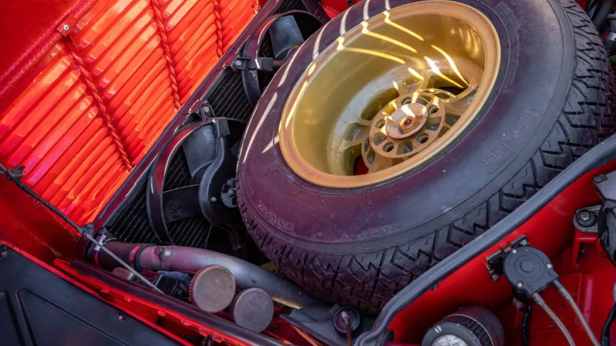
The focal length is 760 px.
Prompt: Set the gripper width for the black plastic cap located at x=528, y=270: how wide is it? (Unit: mm) Digits only.
Response: 66

Prompt: camera to the metal pipe located at x=206, y=260 distance pls
(Unit: mm) Digits only.
Response: 1220

Prompt: How long do you think the black tire located at x=486, y=176 is? (Unit: mm) Digits only.
Response: 563

Prompt: Distance of the black tire located at x=486, y=176 relative to the black plastic cap located at x=528, y=270? (Unit: mm) Digits only.
Response: 143

